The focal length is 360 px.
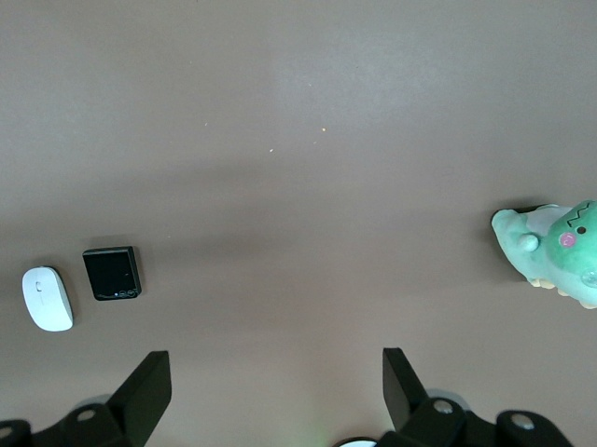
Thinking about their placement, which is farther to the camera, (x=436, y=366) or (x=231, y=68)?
(x=436, y=366)

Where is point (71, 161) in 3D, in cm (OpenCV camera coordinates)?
(-33.2, -9.2, 51.8)

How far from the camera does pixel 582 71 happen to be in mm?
495

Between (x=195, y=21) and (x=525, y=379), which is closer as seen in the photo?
(x=195, y=21)

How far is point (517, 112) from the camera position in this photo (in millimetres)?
508

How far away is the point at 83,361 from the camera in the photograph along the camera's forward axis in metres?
0.611

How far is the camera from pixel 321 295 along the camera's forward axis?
1.910ft

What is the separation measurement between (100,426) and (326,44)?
19.40 inches

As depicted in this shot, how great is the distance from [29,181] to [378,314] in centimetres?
57.1

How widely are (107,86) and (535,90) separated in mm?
594

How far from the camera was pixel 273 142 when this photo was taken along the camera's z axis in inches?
20.29

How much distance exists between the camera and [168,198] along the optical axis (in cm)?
53.5

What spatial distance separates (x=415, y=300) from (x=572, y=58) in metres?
0.409

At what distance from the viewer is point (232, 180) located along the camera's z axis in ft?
1.736

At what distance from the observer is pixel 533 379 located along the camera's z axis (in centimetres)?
63.3

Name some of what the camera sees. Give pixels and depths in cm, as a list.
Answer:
- phone [112,274]: 55.0 cm
- mouse [47,298]: 55.1 cm

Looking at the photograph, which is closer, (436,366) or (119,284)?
(119,284)

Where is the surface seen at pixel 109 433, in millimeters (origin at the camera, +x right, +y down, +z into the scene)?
(-50, 55, 94)
